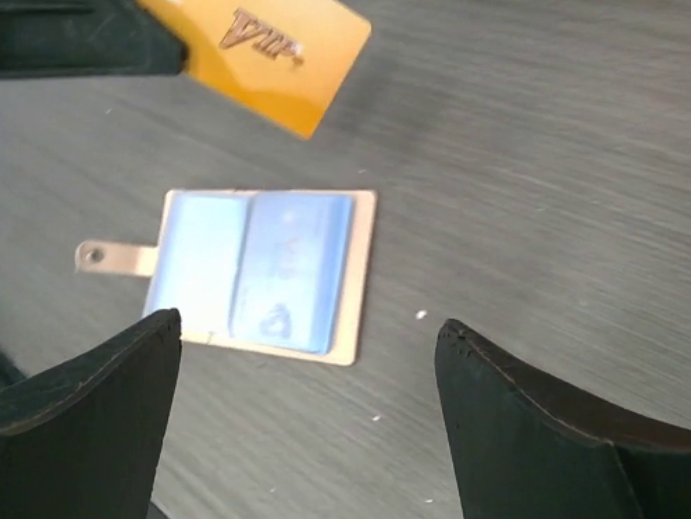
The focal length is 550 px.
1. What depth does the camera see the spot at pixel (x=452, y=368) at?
134 millimetres
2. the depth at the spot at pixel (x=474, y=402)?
115 millimetres
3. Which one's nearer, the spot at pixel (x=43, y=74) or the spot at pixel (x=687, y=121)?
the spot at pixel (x=43, y=74)
